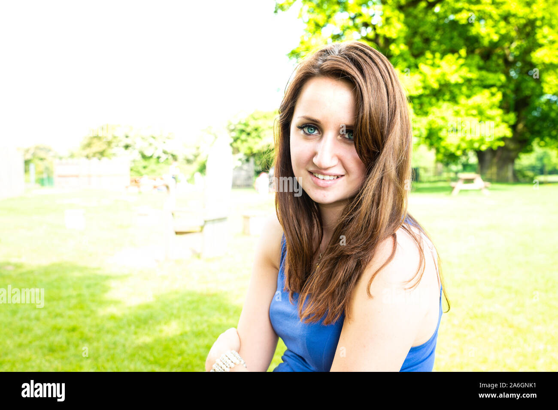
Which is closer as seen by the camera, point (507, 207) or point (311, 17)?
point (507, 207)

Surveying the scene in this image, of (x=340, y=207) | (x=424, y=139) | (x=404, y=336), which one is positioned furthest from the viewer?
(x=424, y=139)

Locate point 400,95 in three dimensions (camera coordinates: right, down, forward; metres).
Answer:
(0.41, -0.37, 1.43)

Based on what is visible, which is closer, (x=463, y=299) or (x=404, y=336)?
(x=404, y=336)

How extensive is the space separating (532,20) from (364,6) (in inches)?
399

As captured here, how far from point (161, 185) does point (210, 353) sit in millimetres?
5588

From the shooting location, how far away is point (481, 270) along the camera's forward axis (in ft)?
22.0

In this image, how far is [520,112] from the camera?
2459 centimetres

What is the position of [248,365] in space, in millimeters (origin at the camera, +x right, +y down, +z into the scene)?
(-128, 670, 1778)

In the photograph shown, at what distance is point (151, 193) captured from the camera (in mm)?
20609

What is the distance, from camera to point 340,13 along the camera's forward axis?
16.6m

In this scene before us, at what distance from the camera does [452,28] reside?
2105cm

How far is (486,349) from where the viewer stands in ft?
13.3

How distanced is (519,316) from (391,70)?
448cm

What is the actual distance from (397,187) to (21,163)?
64.5 feet

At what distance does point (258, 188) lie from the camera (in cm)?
2016

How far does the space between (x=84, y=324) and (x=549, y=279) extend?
20.5ft

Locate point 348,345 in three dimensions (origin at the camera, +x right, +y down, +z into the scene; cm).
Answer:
(23, 46, 139)

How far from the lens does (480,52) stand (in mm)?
22250

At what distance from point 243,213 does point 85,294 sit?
4624mm

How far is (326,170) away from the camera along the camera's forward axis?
1479mm

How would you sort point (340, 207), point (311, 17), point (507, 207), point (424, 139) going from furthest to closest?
point (424, 139) → point (311, 17) → point (507, 207) → point (340, 207)

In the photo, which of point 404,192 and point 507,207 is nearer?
point 404,192
